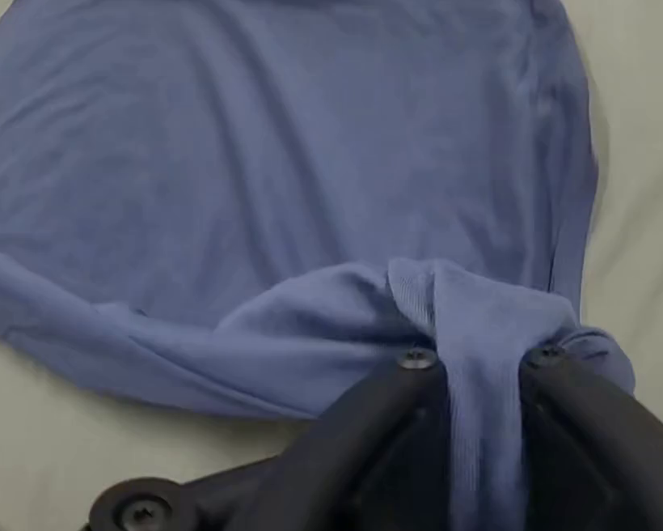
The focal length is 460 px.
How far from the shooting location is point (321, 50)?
33.5cm

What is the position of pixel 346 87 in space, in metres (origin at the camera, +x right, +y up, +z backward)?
(0.007, 0.126, -0.316)

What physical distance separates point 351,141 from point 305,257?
0.276ft

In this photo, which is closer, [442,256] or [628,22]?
[442,256]

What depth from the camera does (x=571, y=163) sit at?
249 mm

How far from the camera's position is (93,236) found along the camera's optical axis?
311 mm

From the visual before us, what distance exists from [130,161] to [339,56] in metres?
0.179

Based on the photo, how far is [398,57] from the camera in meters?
0.319

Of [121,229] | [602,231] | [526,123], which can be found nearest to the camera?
[602,231]

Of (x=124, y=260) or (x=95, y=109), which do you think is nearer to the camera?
(x=124, y=260)

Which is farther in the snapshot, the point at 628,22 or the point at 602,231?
the point at 628,22

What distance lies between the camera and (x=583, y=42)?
293 millimetres

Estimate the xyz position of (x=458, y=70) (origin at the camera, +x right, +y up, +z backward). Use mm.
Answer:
(90, 141, -305)

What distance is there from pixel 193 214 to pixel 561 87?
0.863ft

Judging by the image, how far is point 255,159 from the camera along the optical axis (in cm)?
30.8

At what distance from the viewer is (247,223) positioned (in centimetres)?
29.2

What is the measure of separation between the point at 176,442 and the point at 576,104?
32.4 cm

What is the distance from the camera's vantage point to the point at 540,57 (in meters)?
0.287

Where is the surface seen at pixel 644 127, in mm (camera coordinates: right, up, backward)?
(218, 89, -258)

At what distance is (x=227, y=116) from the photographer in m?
0.326

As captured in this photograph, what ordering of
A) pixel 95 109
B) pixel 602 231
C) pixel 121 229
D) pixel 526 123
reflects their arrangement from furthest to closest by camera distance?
pixel 95 109
pixel 121 229
pixel 526 123
pixel 602 231

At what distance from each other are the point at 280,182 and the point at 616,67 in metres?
0.267

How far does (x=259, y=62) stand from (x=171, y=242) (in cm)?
15.4
